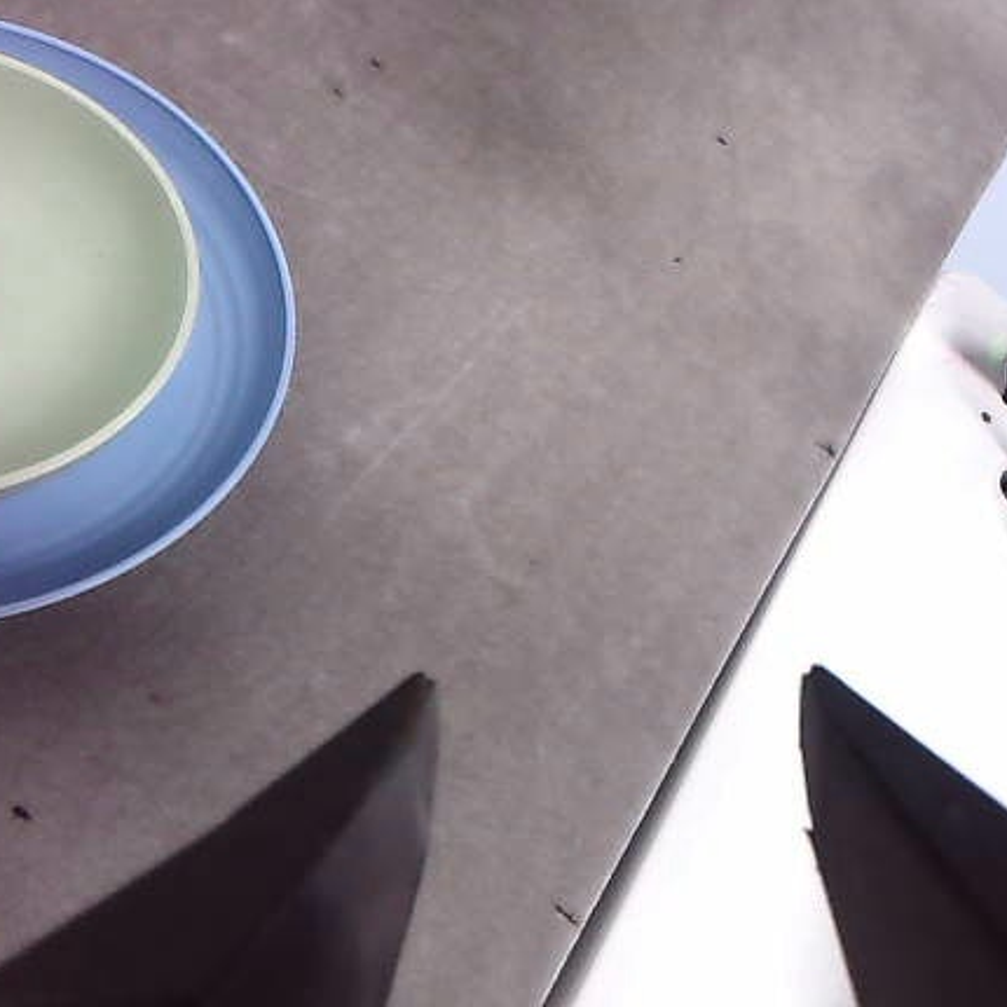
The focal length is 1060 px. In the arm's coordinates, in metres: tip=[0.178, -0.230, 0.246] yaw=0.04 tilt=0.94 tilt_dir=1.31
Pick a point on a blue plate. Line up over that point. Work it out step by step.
Blue plate: at (12, 551)
Going straight down, the gripper lands at: (333, 916)
Error right in the picture: about -0.101 m
Error up in the picture: about 0.084 m
Picture right, in the arm's axes = (cos(yaw), sin(yaw)) = (cos(0.04), sin(0.04)) = (0.999, 0.040)
Picture up, in the arm's axes = (-sin(yaw), cos(yaw)) = (-0.040, 0.999)
Move = error right * picture right + error up * picture up = -0.101 * (0.999, 0.040) + 0.084 * (-0.040, 0.999) = (-0.104, 0.080) m
Target = tip + move = (0.178, -0.230) + (-0.104, 0.080) = (0.074, -0.150) m
Length of the move = sqrt((-0.104)^2 + 0.080^2) = 0.131 m
Lined up before moving (within 0.02 m)? 0.131 >= 0.02, so no
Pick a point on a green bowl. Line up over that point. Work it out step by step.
Green bowl: at (24, 235)
Going straight down, the gripper lands at: (333, 916)
Error right in the picture: about -0.124 m
Error up in the picture: about 0.192 m
Picture right, in the arm's axes = (cos(yaw), sin(yaw)) = (cos(0.04), sin(0.04)) = (0.999, 0.040)
Picture up, in the arm's axes = (-sin(yaw), cos(yaw)) = (-0.040, 0.999)
Move = error right * picture right + error up * picture up = -0.124 * (0.999, 0.040) + 0.192 * (-0.040, 0.999) = (-0.132, 0.187) m
Target = tip + move = (0.178, -0.230) + (-0.132, 0.187) = (0.046, -0.043) m
Length of the move = sqrt((-0.132)^2 + 0.187^2) = 0.229 m
Lined up before moving (within 0.02 m)? 0.229 >= 0.02, so no
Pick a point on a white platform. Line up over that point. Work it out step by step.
White platform: at (914, 586)
Going straight down, the gripper lands at: (333, 916)
Error right in the picture: about 0.225 m
Error up in the picture: about 0.135 m
Picture right, in the arm's axes = (cos(yaw), sin(yaw)) = (cos(0.04), sin(0.04)) = (0.999, 0.040)
Picture up, in the arm's axes = (-sin(yaw), cos(yaw)) = (-0.040, 0.999)
Move = error right * picture right + error up * picture up = 0.225 * (0.999, 0.040) + 0.135 * (-0.040, 0.999) = (0.219, 0.144) m
Target = tip + move = (0.178, -0.230) + (0.219, 0.144) = (0.397, -0.086) m
Length of the move = sqrt(0.219^2 + 0.144^2) = 0.262 m
Lined up before moving (within 0.02 m)? 0.262 >= 0.02, so no
